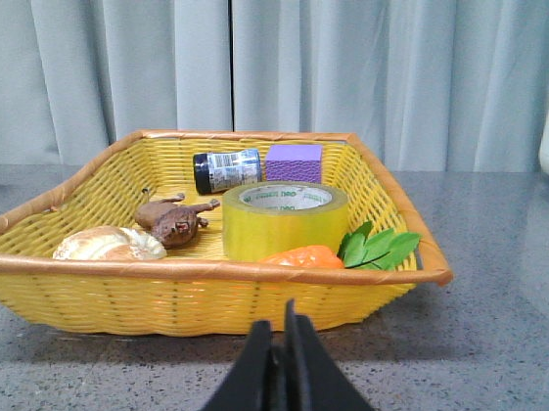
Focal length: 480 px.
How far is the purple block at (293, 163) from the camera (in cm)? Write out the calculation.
True size ≈ 5.9 cm
Edge pixels: (265, 163), (321, 163)
Size in the image = 321 − 265 = 56 px
Depth = focal length × true size ÷ size in the image = 480 × 5.9 ÷ 56 = 50.6 cm
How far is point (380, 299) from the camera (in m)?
0.28
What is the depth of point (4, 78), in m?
0.75
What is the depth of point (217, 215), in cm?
52.7
